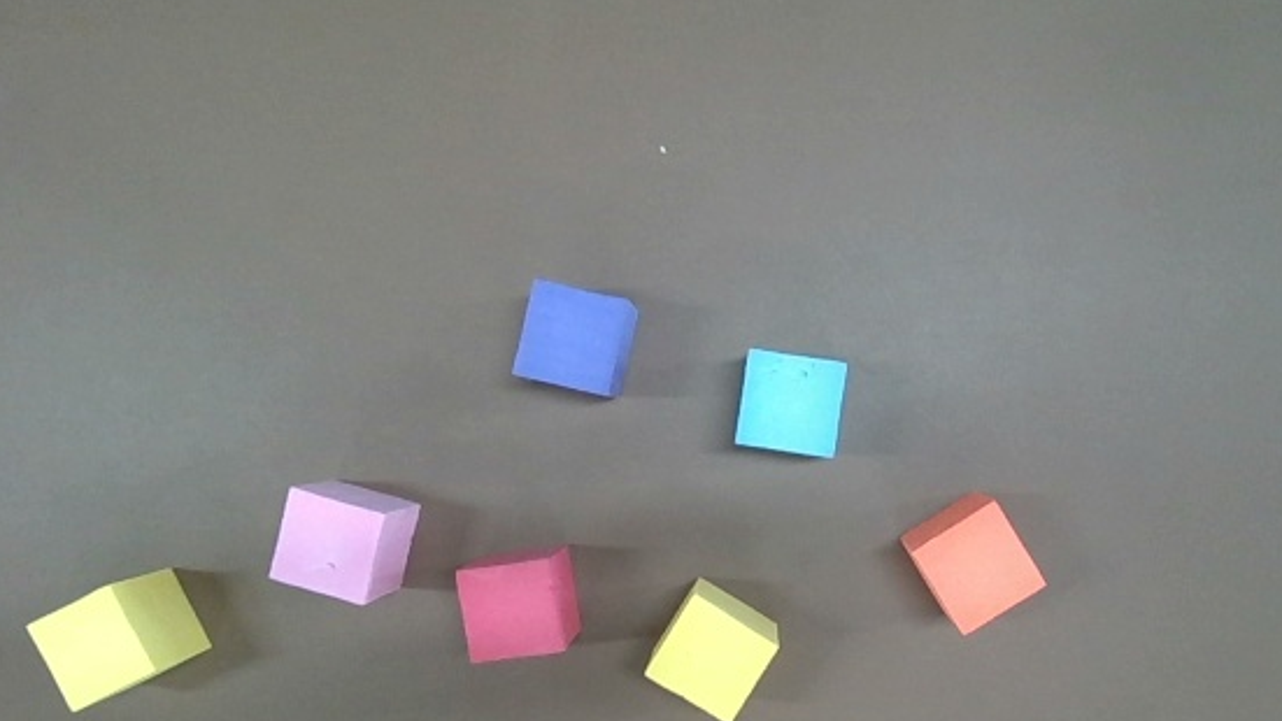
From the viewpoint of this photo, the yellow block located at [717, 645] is 55.4cm away.
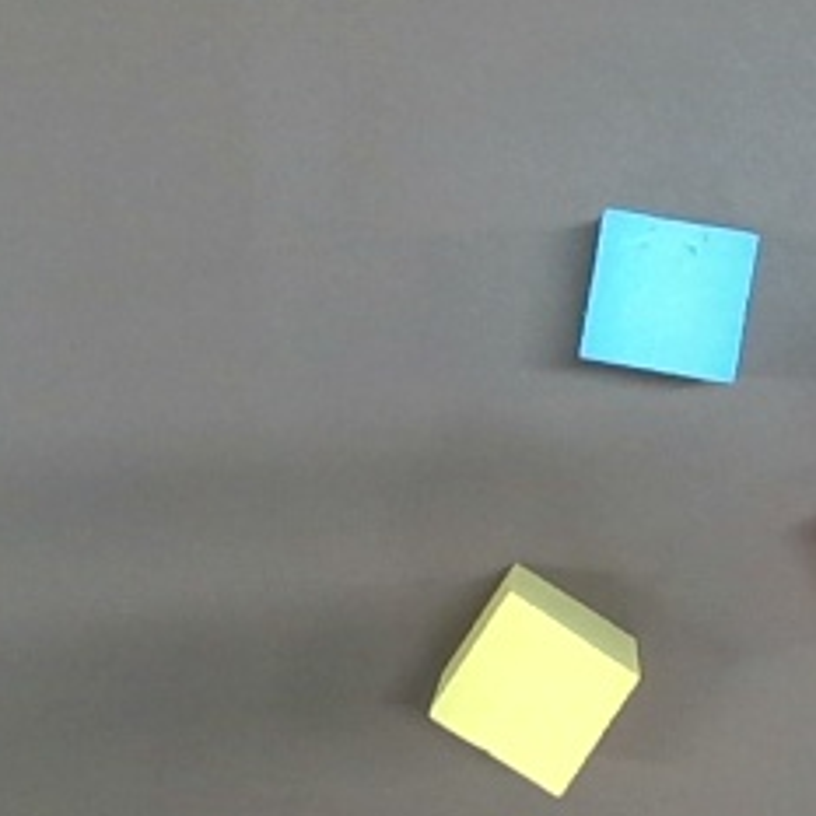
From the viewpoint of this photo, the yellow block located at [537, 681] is 53.2cm away.
